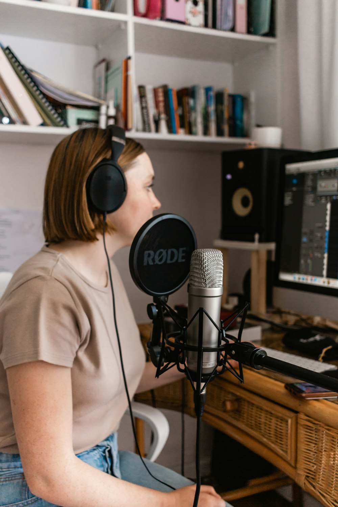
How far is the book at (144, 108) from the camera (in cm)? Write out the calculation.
Endpoints: (141, 85), (147, 132)
Actual size ≈ 17.2 cm
Apparent size = √((147 - 141)² + (132 - 85)²) = 47 px
Focal length ≈ 470 px
Distance = focal length · actual size / apparent size = 470 · 17.2 / 47 = 172.0 cm
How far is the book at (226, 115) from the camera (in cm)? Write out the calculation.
Endpoints: (226, 88), (226, 137)
Actual size ≈ 19.4 cm
Apparent size = 137 - 88 = 49 px
Distance = focal length · actual size / apparent size = 470 · 19.4 / 49 = 186.1 cm
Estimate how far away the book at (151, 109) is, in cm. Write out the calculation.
Endpoints: (148, 85), (154, 132)
Actual size ≈ 17.5 cm
Apparent size = √((154 - 148)² + (132 - 85)²) = 47 px
Distance = focal length · actual size / apparent size = 470 · 17.5 / 47 = 175.0 cm
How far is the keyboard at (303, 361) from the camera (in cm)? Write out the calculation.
Endpoints: (261, 348), (336, 368)
Actual size ≈ 18.1 cm
Apparent size = √((336 - 261)² + (368 - 348)²) = 78 px
Distance = focal length · actual size / apparent size = 470 · 18.1 / 78 = 109.1 cm
